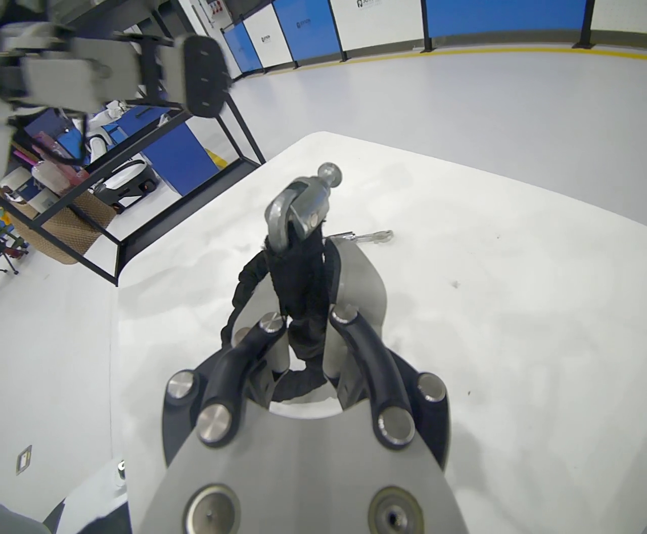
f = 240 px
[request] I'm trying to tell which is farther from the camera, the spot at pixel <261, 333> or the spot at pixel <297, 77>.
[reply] spot at pixel <297, 77>
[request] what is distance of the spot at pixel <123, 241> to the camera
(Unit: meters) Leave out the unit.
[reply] 1.182
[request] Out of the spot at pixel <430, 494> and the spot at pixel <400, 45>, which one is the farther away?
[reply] spot at pixel <400, 45>
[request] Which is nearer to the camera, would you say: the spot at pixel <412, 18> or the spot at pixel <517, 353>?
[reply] spot at pixel <517, 353>
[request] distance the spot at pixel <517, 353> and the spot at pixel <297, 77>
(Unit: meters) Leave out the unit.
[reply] 5.263
